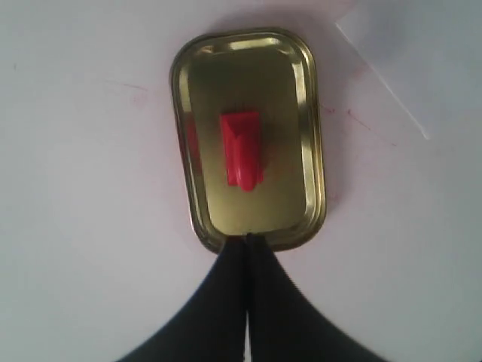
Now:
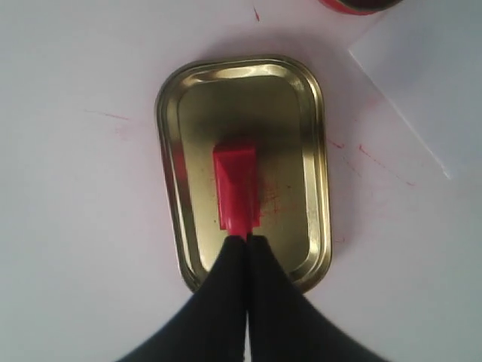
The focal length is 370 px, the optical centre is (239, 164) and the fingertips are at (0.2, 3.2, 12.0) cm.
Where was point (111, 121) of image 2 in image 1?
[128, 91]
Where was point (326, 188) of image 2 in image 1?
[320, 150]
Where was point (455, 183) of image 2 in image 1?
[432, 143]
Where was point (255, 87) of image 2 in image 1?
[256, 59]
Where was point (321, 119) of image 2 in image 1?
[314, 86]
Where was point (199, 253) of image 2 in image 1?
[208, 212]
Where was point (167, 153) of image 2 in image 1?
[180, 118]
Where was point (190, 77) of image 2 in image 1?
[200, 49]
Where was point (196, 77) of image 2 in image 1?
[206, 49]
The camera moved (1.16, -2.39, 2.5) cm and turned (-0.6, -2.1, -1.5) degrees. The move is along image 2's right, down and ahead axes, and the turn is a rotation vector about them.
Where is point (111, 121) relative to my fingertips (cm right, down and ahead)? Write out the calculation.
Same point in image 1: (128, 91)
Lens distortion: small
Corrected for the turn = (128, 91) rotated by (0.6, 2.1, 1.5) degrees = (144, 85)
Disparity in y = 85 − 121 = -36 px
Pixels from centre = 85 − 164 = -79 px
Depth = (focal length × move down − pixels from centre × move ahead) / disparity = (370 × (-2.39) − (-79) × 2.5) / (-36) = (-884.3 − (-197.5)) / (-36) = -686.8 / (-36) = 19.1 cm
Right of the camera = (x − centre x) × depth / focal length = (111 − 239) × 19.1 / 370 = -6.6 cm
Down from the camera = (y − centre y) × depth / focal length = (121 − 164) × 19.1 / 370 = -2.2 cm
From the fingertips = (right, down, depth) − fingertips = (-6.6, -2.2, 19.1) − (0.2, 3.2, 12.0) = (-6.8, -5.4, 7.1) cm
Between the fingers? no
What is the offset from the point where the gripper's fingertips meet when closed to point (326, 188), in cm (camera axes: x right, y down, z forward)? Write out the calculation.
Same point in image 1: (320, 150)
Lens distortion: small
Corrected for the turn = (320, 150) rotated by (0.6, 2.1, 1.5) degrees = (335, 148)
Disparity in y = 148 − 188 = -40 px
Pixels from centre = 148 − 164 = -16 px
Depth = (focal length × move down − pixels from centre × move ahead) / disparity = (370 × (-2.39) − (-16) × 2.5) / (-40) = (-884.3 − (-40)) / (-40) = -844.3 / (-40) = 21.1 cm
Right of the camera = (x − centre x) × depth / focal length = (326 − 239) × 21.1 / 370 = 5.0 cm
Down from the camera = (y − centre y) × depth / focal length = (188 − 164) × 21.1 / 370 = 1.4 cm
From the fingertips = (right, down, depth) − fingertips = (5.0, 1.4, 21.1) − (0.2, 3.2, 12.0) = (4.8, -1.8, 9.1) cm
Between the fingers? no
